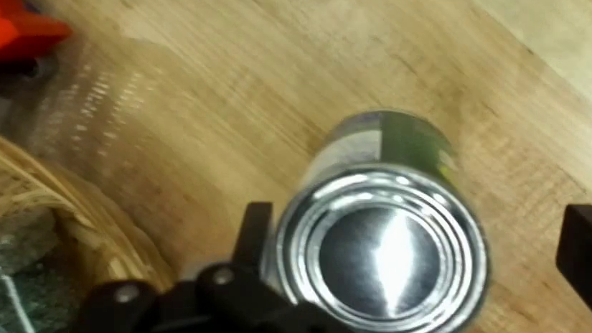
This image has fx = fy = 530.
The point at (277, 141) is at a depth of 23.5 cm.
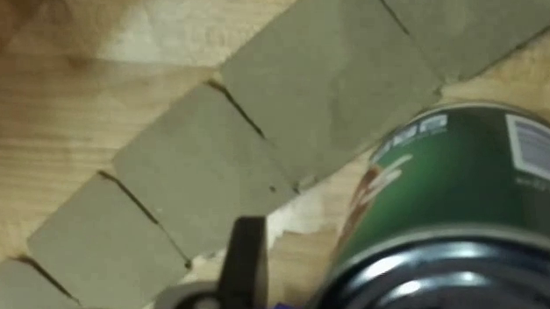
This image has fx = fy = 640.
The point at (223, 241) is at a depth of 20.8 cm.
